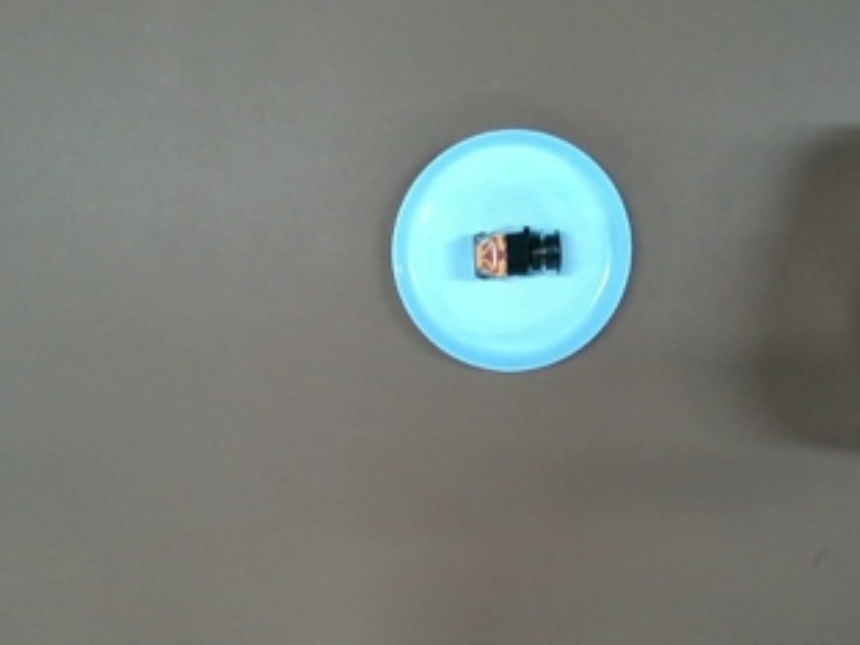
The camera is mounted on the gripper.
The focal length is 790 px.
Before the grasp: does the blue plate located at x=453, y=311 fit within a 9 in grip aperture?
Yep

